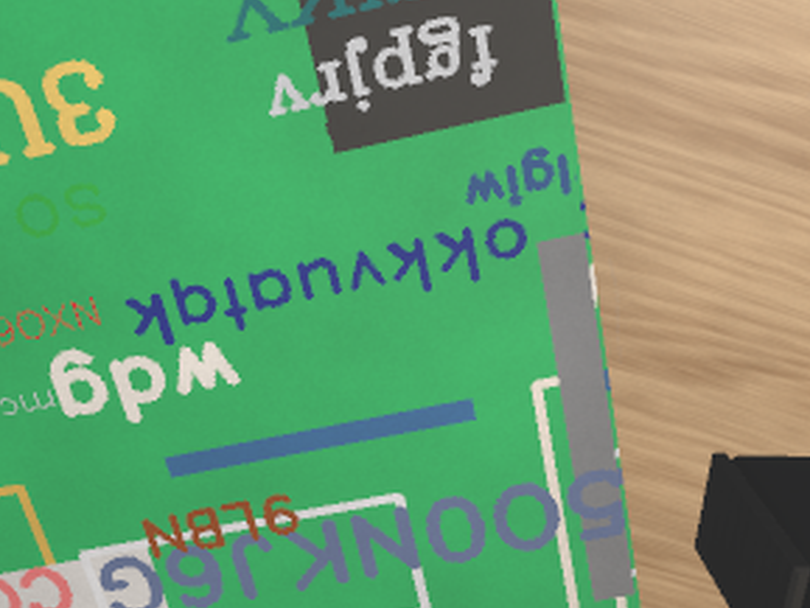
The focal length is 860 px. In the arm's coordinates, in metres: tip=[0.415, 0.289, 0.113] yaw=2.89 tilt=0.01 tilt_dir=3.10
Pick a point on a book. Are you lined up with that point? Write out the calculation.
Book: pixel (217, 301)
Spot straight below the gripper: (312, 356)
Gap right in the picture ≈ -0.017 m
Gap up in the picture ≈ 0.010 m
Picture right, in the arm's axes = (cos(yaw), sin(yaw)) = (cos(2.89), sin(2.89)) = (-0.969, 0.249)
Picture up, in the arm's axes = (-sin(yaw), cos(yaw)) = (-0.249, -0.969)
Move = gap right × picture right + gap up × picture up = -0.017 × (-0.969, 0.249) + 0.010 × (-0.249, -0.969) = (0.014, -0.014) m
Goal = tip + move = (0.415, 0.289) + (0.014, -0.014) = (0.429, 0.275) m
Length of the move = √(0.014² + (-0.014)²) = 0.01980 m
Lined up (within 0.02 m)? 0.01980 < 0.02, so yes
